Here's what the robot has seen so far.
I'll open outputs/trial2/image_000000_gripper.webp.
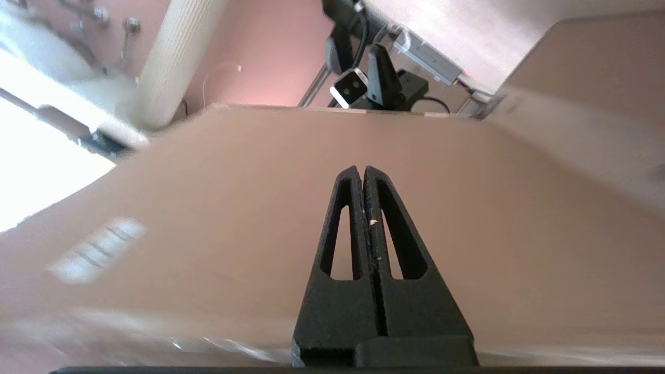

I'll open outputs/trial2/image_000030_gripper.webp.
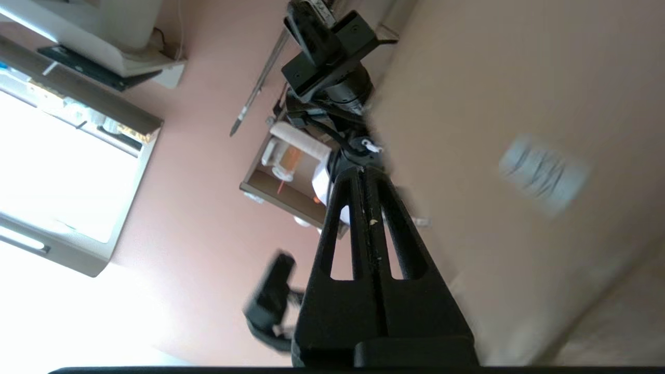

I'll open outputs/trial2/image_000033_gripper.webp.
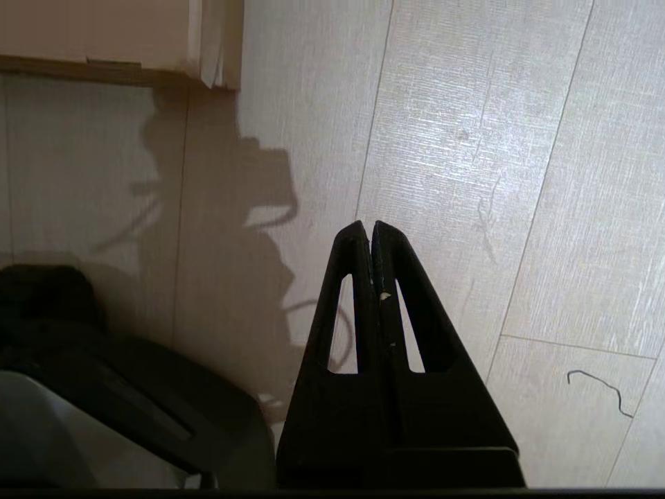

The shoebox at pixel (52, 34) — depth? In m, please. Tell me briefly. The camera is 0.32 metres from the shoebox at pixel (52, 34).
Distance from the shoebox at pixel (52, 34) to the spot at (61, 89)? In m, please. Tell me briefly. I get 0.18 metres.
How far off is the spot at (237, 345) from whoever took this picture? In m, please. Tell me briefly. It's 0.55 metres away.
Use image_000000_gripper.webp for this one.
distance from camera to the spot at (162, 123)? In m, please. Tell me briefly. Somewhere near 1.36 metres.
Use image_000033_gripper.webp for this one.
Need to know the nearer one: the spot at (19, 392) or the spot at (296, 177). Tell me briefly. Should be the spot at (19, 392).
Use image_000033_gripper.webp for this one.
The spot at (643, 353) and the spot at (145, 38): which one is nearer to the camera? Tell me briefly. That's the spot at (145, 38).
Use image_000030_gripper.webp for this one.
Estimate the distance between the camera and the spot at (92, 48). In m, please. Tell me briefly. The spot at (92, 48) sits about 0.95 metres away.
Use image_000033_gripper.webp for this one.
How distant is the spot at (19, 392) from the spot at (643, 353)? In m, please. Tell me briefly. Close to 0.64 metres.
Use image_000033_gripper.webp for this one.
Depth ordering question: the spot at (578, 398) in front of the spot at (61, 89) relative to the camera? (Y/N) N
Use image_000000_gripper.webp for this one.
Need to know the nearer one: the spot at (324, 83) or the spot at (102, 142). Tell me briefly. The closer one is the spot at (102, 142).
